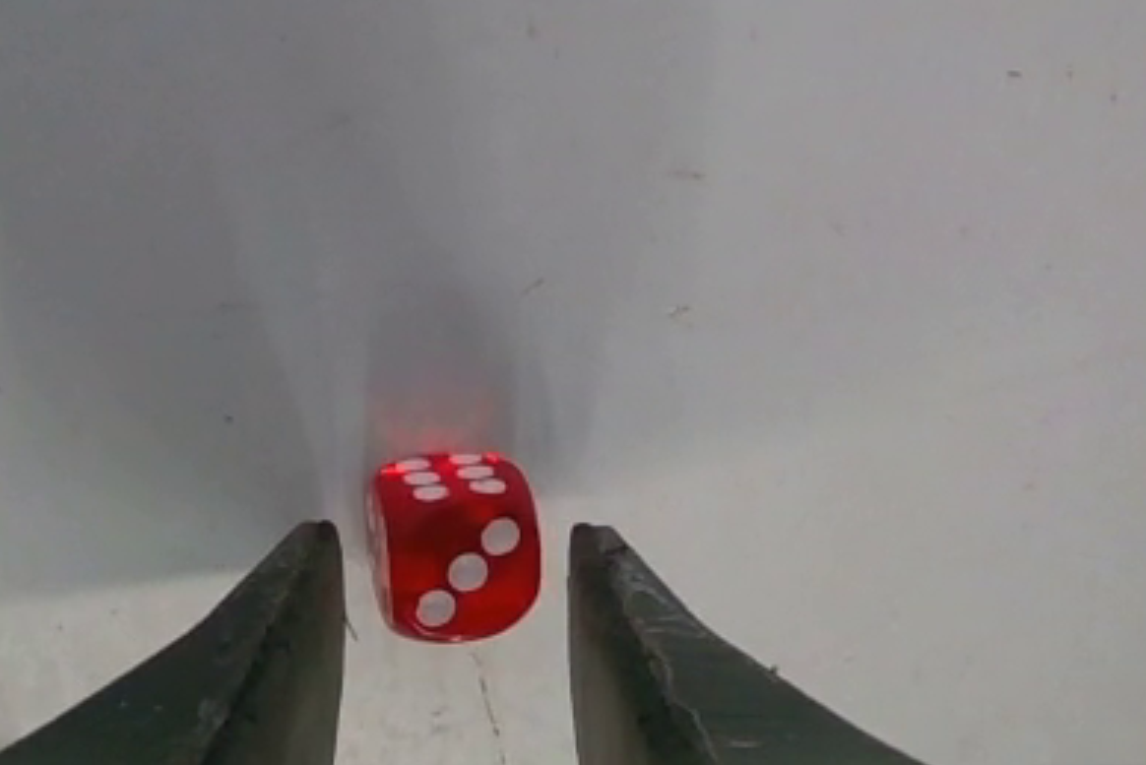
**Question:** distance from camera to the red die near [453, 509]? Answer in inches. Tell me briefly.
**Answer:** Approximately 6 inches.

**Question:** Could a parallel gripper set to 2 inches close around the red die near [453, 509]? Write 1 for yes and 0 for no.
**Answer:** 1

